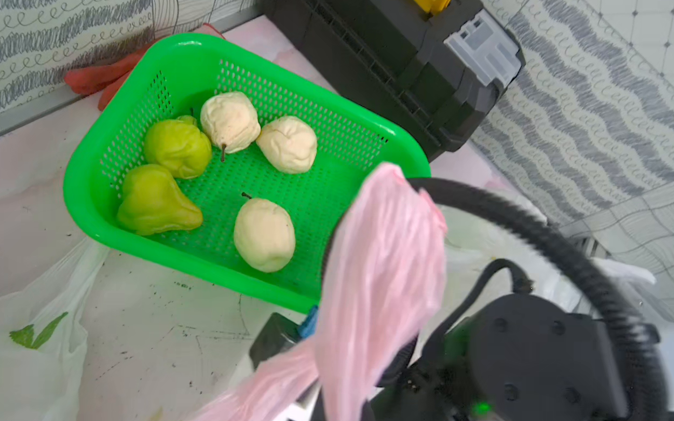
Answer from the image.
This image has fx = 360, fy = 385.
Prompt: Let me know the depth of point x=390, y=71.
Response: 0.510m

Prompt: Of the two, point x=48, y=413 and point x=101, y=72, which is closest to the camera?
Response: point x=48, y=413

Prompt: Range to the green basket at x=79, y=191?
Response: 0.328m

